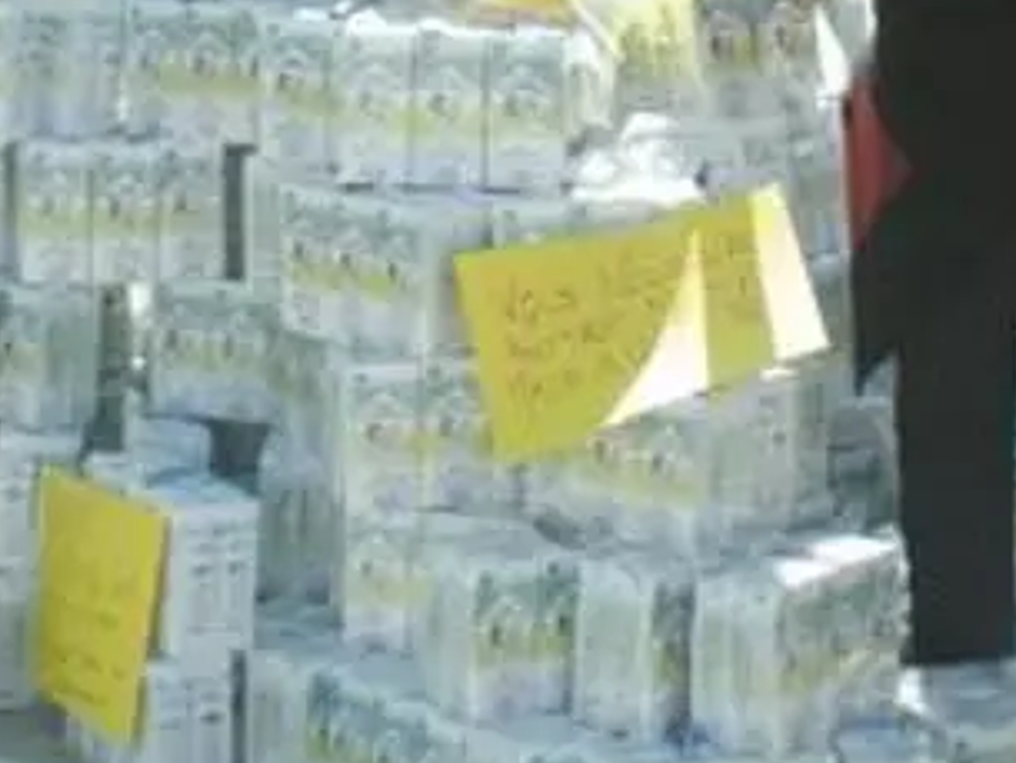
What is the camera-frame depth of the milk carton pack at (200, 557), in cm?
538.3
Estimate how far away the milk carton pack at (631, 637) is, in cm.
492.2
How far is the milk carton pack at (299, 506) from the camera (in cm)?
559.4
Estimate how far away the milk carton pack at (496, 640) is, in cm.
501.6
